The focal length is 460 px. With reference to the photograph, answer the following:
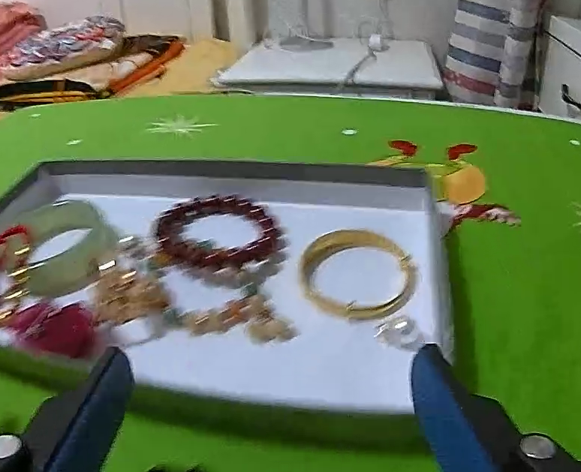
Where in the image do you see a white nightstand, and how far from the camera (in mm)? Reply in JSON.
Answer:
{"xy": [337, 61], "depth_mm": 1108}

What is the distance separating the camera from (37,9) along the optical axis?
4.497 ft

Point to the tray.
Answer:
(436,271)

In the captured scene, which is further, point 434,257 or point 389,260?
point 389,260

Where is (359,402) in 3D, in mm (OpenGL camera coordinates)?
(29, -70, -186)

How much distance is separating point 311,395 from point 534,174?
0.261 meters

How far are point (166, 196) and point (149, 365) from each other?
0.478 ft

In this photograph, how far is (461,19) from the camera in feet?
3.156

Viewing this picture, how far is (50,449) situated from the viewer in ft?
0.226

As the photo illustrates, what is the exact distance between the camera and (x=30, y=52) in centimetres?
101.5

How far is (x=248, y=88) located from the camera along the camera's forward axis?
41.73 inches

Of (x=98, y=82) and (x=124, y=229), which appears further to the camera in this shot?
(x=98, y=82)

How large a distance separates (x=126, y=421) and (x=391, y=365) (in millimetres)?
121

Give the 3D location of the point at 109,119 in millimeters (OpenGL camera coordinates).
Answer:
(-197, 128, -471)

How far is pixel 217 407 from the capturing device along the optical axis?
16.7 centimetres

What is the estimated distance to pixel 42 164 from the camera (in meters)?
0.327

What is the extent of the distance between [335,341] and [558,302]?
0.421ft

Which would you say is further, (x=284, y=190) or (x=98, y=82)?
(x=98, y=82)

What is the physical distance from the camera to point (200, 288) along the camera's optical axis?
24.8 cm
